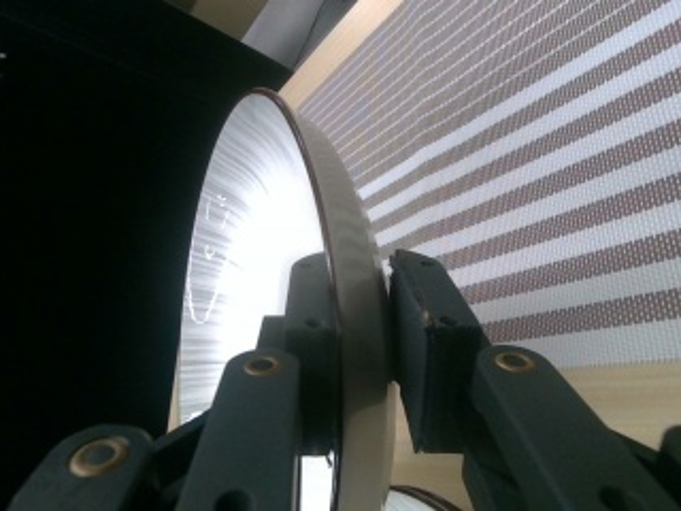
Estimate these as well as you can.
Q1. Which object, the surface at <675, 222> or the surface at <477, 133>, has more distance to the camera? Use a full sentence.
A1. Of the surface at <675, 222> and the surface at <477, 133>, the more remote from the camera is the surface at <477, 133>.

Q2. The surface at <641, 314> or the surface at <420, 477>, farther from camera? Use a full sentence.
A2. From the camera's viewpoint, the farther of the surface at <641, 314> and the surface at <420, 477> is the surface at <420, 477>.

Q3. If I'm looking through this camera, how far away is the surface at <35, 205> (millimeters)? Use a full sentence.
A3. Measured from the camera, the surface at <35, 205> is 1260 mm away.

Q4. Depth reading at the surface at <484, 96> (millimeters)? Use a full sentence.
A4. Relative to the camera, the surface at <484, 96> sits at a depth of 285 mm.

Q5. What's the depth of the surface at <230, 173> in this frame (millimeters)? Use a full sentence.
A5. Relative to the camera, the surface at <230, 173> sits at a depth of 209 mm.

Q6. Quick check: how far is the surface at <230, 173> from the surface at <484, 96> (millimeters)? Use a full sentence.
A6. The surface at <484, 96> lies at a distance from the surface at <230, 173> of about 168 mm.

